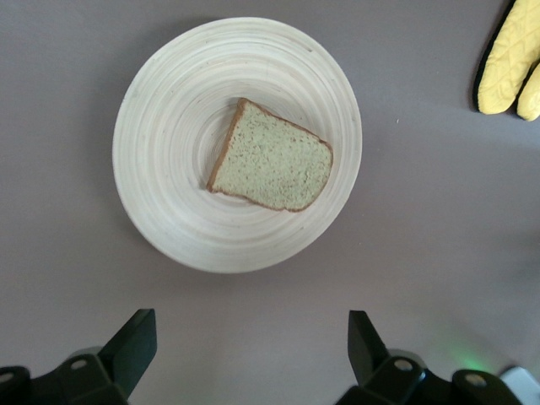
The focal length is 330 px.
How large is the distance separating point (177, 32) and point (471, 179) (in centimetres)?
54.5

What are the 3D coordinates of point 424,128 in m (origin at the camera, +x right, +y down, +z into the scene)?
(0.240, -0.122, 0.512)

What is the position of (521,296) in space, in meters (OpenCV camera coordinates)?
(0.637, 0.232, 0.832)

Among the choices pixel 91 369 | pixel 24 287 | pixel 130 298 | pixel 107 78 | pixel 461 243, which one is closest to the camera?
pixel 91 369

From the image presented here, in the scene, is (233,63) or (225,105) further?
(225,105)

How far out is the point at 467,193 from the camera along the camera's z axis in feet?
1.987

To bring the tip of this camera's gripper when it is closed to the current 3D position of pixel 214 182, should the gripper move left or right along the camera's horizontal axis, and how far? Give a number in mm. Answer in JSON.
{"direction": "left", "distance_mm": 59}

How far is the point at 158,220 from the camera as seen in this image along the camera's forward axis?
385 mm

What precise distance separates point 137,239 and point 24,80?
0.670ft

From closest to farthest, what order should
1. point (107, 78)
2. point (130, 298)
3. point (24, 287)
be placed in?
point (107, 78) < point (24, 287) < point (130, 298)

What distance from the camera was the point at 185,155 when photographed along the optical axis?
0.382 meters

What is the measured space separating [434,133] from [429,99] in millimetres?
57

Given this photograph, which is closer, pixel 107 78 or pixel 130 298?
pixel 107 78

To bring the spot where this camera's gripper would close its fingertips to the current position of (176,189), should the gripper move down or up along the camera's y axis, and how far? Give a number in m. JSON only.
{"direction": "up", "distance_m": 0.082}

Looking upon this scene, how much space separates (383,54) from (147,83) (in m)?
0.311

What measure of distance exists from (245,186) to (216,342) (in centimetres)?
27.4

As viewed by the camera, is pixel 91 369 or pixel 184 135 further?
pixel 184 135

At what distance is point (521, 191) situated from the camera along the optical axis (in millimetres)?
664

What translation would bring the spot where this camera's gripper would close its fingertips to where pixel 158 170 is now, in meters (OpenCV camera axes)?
(-0.119, -0.103, 0.206)

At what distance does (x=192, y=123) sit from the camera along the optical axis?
1.216 ft

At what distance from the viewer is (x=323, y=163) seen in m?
0.423

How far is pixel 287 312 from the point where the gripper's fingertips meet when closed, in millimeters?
406

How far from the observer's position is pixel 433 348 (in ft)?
2.527

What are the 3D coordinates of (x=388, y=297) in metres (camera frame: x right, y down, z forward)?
(0.226, 0.178, 0.635)

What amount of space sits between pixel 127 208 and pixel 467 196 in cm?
58.0

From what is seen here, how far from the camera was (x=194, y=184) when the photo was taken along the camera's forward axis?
1.312 feet

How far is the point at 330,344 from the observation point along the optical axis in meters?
0.625
